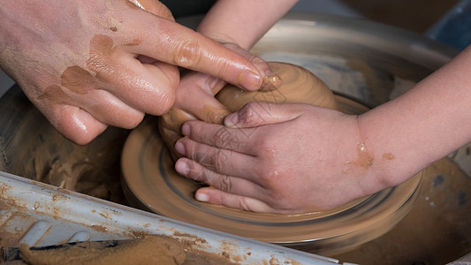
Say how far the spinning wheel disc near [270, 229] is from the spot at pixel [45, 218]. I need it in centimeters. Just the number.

15.8

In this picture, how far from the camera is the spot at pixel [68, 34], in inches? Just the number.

19.0

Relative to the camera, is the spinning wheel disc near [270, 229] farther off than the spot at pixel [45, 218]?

yep

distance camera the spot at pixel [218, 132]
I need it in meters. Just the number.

0.524

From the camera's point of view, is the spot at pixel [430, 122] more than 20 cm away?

yep

